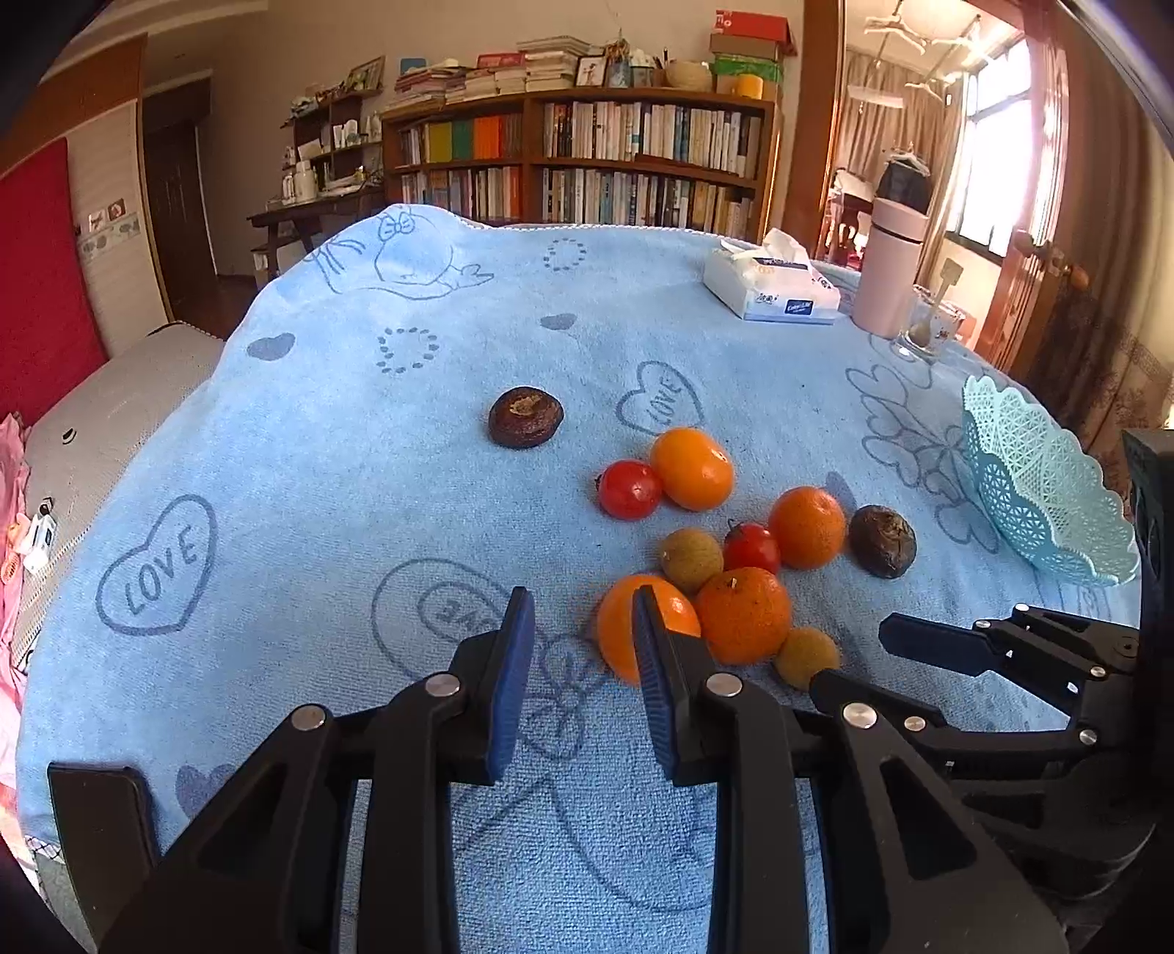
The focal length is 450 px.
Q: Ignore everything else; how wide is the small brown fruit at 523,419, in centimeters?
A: 3.8 centimeters
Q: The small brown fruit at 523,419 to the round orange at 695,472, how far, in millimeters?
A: 95 millimeters
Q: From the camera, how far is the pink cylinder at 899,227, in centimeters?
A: 32.9 centimeters
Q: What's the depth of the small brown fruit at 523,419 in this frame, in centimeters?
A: 24.0 centimeters
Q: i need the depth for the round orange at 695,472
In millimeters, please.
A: 209 millimeters
